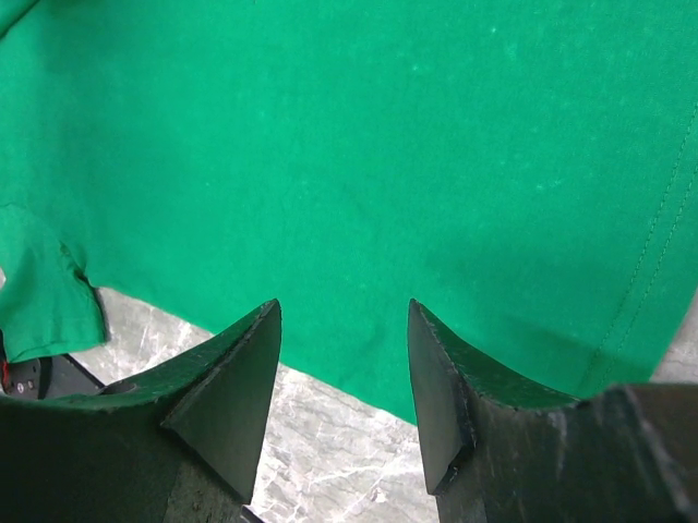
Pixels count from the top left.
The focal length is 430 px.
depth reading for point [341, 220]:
225 millimetres
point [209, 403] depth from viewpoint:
80 millimetres
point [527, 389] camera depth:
75 millimetres
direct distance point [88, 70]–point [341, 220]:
254 millimetres
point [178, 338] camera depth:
306 millimetres
